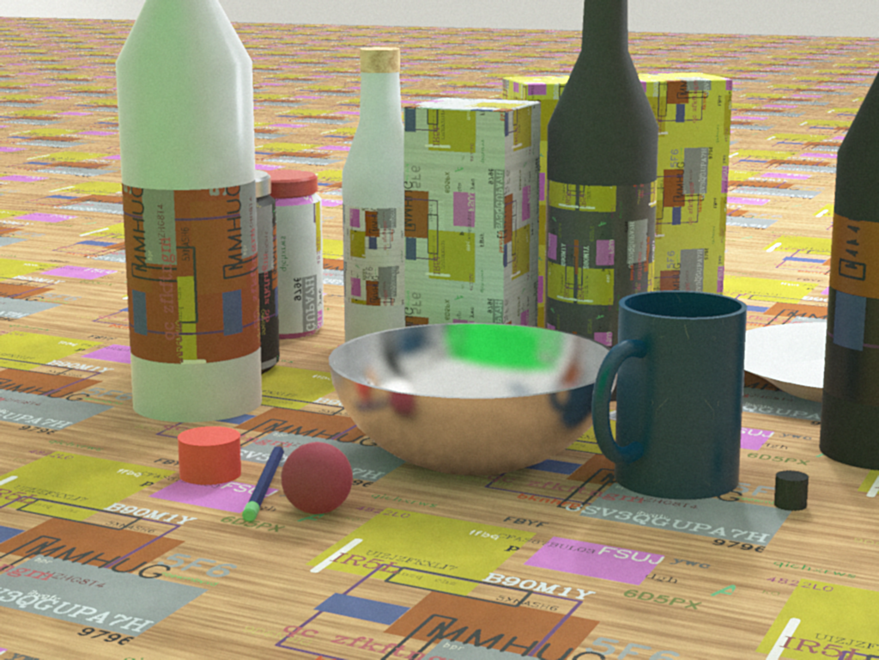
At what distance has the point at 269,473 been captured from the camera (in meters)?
0.903

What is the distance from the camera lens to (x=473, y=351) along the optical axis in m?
1.027

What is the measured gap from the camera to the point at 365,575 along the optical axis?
776 millimetres

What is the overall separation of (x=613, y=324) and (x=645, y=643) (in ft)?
1.267

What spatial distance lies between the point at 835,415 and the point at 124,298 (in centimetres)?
69.0

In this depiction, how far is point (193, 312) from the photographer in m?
1.007

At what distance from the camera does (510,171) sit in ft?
3.344

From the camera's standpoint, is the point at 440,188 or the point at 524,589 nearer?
the point at 524,589

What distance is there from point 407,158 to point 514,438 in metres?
0.247

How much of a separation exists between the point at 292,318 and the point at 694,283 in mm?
320

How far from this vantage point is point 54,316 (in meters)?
1.317

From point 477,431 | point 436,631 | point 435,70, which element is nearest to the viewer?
point 436,631

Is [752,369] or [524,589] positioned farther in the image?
[752,369]

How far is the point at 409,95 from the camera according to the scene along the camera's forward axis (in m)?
3.242

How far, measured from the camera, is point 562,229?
1.053 m

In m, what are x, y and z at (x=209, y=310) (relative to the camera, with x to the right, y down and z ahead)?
(-0.150, -0.013, 1.010)

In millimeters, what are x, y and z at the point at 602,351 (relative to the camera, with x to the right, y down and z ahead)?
(102, 13, 969)
